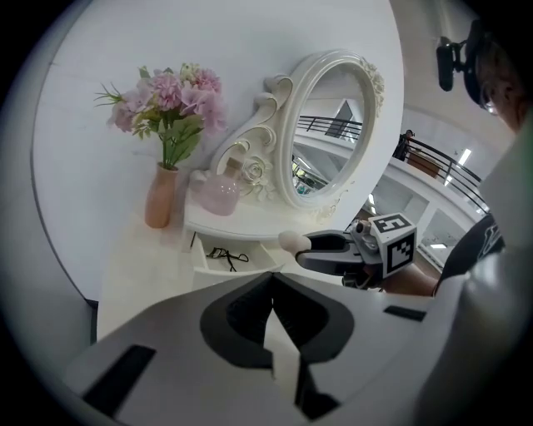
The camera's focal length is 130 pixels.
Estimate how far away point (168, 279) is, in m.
0.16
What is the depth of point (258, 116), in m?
0.24
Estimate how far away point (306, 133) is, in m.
3.75
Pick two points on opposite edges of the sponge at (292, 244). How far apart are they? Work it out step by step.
Real size ≈ 3.4 cm
Endpoints: (288, 251), (299, 234)
Size in pixels = √((299 - 288)² + (251 - 234)²) = 20 px
